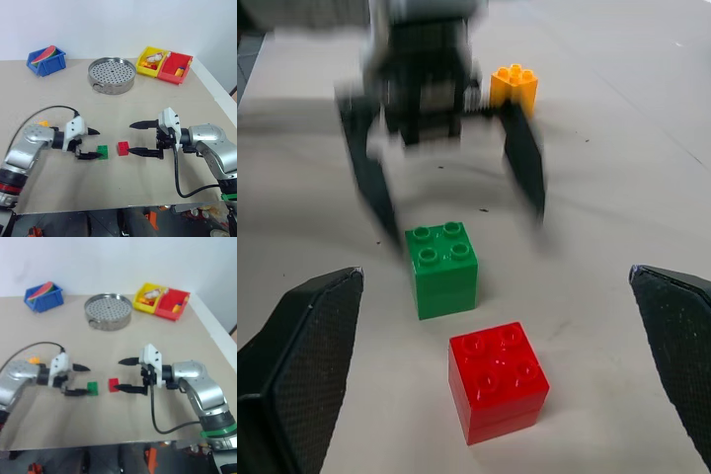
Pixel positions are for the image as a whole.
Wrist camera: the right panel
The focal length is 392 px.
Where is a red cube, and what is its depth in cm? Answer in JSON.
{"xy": [498, 380], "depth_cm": 13.8}
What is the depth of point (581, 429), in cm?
15.9
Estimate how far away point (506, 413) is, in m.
0.14
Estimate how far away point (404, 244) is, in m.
0.20
